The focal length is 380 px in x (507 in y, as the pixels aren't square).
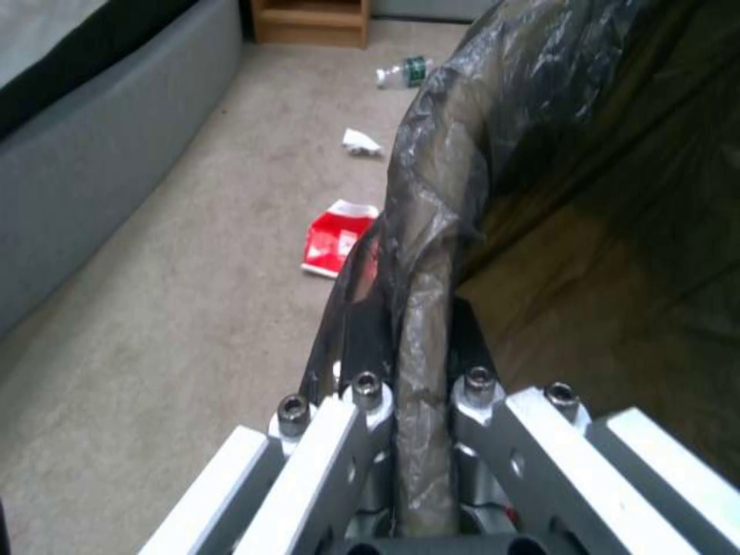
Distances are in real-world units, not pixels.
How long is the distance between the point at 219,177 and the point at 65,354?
14.83 inches

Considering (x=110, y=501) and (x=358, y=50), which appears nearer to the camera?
(x=110, y=501)

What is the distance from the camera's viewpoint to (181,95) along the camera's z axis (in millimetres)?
827

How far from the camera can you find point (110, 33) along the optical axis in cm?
65.8

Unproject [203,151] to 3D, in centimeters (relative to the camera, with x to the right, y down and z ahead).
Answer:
(-37.0, -21.7, 83.5)

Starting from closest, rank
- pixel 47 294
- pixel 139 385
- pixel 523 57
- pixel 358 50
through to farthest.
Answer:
pixel 523 57 → pixel 139 385 → pixel 47 294 → pixel 358 50

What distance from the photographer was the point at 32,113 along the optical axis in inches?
20.57

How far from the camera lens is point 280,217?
2.366 feet

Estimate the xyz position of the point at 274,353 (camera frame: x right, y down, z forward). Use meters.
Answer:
(-0.132, 0.071, 0.516)

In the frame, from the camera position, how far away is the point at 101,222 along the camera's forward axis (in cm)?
63.4

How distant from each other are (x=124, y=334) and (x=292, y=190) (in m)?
0.38

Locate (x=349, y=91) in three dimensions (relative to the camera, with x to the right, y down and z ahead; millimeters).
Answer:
(-65, -415, 1101)

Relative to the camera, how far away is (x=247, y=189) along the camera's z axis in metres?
0.76

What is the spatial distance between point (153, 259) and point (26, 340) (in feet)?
0.57

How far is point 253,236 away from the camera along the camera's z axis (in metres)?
0.66

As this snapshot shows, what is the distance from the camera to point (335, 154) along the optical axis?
0.88m

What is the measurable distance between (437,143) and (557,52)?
0.04m

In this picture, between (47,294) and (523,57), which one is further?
(47,294)

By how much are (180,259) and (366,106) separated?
0.62 metres

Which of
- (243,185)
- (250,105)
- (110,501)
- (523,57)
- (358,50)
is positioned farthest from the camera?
(358,50)

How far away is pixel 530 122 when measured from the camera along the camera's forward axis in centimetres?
12.2

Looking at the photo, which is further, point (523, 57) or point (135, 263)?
point (135, 263)

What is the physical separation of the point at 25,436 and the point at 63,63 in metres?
0.41
